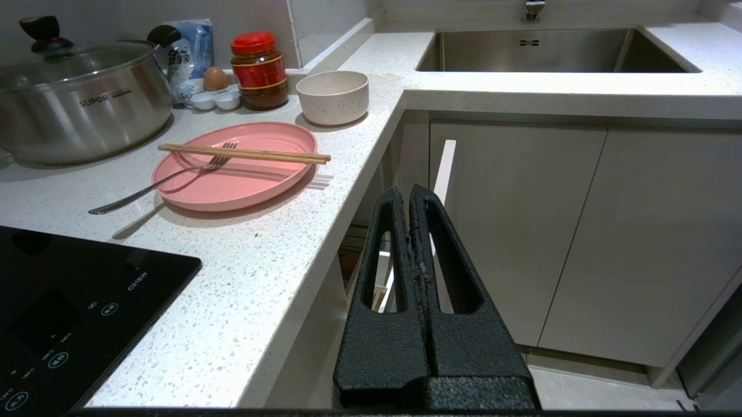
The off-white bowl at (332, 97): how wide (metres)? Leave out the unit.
0.107

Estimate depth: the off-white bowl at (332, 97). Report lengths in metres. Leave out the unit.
0.557

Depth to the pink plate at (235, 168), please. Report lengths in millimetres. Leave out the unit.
494

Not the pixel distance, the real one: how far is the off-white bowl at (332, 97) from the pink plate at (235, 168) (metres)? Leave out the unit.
0.177

